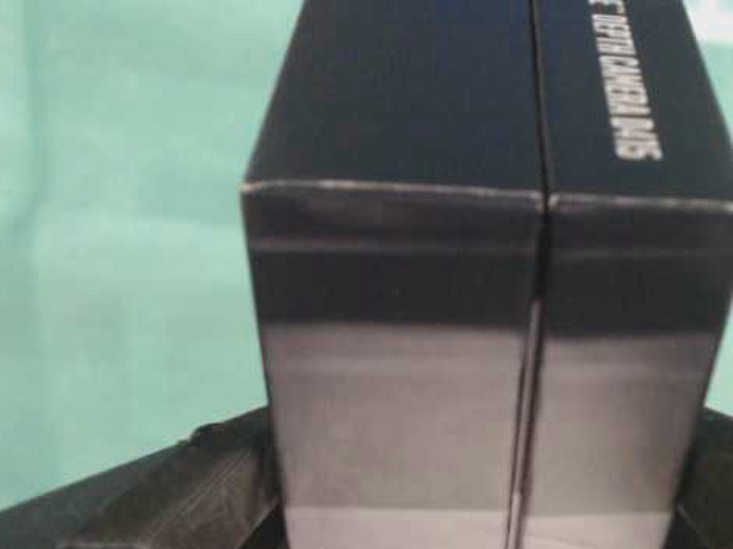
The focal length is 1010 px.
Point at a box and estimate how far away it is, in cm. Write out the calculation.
Pixel: (495, 374)
Endpoints: (264, 358), (715, 358)
Apparent size = 715 - 264 = 451 px
Actual size ≈ 5.0 cm
Depth = focal length × actual size / apparent size = 1010 × 5.0 / 451 = 11.2 cm
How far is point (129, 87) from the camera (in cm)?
40.3
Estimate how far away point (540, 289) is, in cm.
10.6
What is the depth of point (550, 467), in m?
0.125
